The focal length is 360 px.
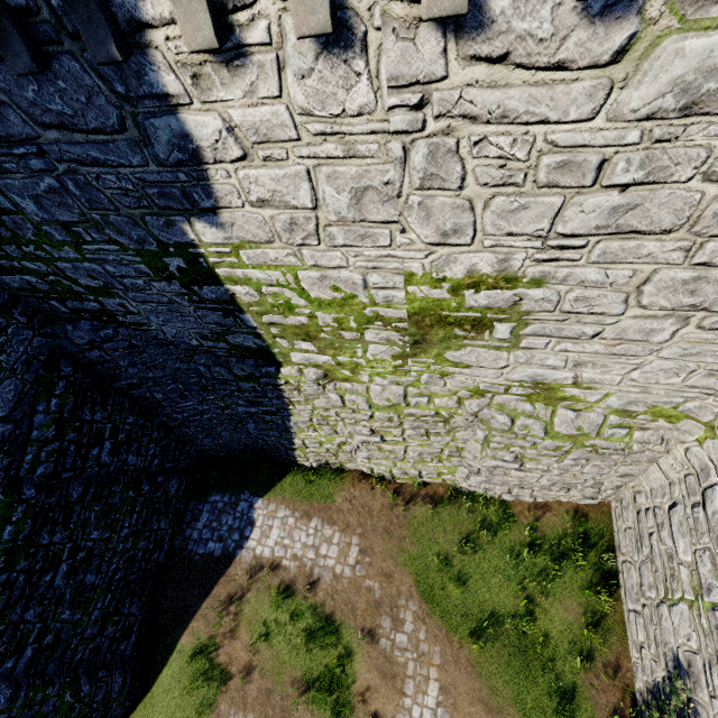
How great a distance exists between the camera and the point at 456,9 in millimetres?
2520

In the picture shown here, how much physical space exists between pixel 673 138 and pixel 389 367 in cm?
560

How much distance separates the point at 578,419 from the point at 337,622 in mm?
8982

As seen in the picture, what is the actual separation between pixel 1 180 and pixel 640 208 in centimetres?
825

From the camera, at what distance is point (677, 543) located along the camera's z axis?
313 inches

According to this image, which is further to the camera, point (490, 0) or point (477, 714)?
point (477, 714)

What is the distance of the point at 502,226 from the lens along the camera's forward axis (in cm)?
421

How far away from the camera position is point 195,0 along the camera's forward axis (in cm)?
282

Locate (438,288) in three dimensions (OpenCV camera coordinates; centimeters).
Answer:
(118, -105, 537)

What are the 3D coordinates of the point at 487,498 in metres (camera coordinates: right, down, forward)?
(4.15, 4.51, 11.59)

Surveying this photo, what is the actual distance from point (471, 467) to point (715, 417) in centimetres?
548

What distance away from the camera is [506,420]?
27.1ft

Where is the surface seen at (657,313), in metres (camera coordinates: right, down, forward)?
(4.10, -0.62, 4.93)

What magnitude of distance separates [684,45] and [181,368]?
10611 mm

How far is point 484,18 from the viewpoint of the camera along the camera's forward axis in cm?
268

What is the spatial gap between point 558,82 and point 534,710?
13018 mm

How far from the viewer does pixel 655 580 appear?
28.1 ft

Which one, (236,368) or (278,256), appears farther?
(236,368)

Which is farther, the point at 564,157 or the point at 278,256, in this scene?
the point at 278,256

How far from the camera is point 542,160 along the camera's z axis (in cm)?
348

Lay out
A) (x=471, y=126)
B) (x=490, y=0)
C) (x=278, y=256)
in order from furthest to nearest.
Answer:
(x=278, y=256) → (x=471, y=126) → (x=490, y=0)

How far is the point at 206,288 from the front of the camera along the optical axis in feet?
21.6

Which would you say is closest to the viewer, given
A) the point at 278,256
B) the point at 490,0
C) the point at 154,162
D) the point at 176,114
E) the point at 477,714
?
the point at 490,0
